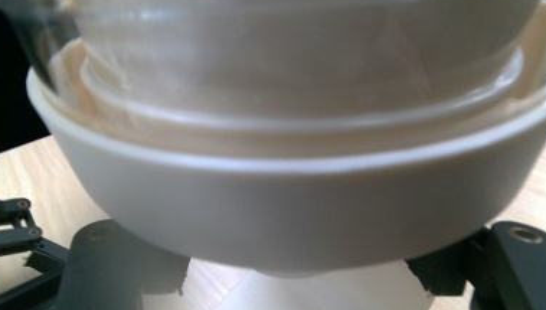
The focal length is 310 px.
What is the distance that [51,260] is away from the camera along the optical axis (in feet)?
0.682

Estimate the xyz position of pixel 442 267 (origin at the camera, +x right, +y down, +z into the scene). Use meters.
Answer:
(0.041, 0.027, 0.077)

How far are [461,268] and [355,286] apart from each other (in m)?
0.136

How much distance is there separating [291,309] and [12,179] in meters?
0.337

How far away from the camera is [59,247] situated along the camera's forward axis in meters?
0.216

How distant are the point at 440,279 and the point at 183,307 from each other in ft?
0.611

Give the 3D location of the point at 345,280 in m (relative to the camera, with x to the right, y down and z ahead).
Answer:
(0.047, 0.081, 0.205)

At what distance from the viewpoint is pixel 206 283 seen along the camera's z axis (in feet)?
0.751

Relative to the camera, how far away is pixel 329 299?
20.2 centimetres

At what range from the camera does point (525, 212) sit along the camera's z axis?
0.898ft

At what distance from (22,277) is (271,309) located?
0.620ft

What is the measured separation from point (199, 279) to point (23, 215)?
0.134 metres

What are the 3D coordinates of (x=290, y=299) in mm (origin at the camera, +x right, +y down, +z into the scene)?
(11, 94, 205)

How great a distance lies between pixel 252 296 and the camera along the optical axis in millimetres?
207

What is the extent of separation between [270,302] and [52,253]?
0.153 meters

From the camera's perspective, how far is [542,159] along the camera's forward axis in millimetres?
334

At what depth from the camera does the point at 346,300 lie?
7.79 inches

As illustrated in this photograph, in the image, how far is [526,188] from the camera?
300mm
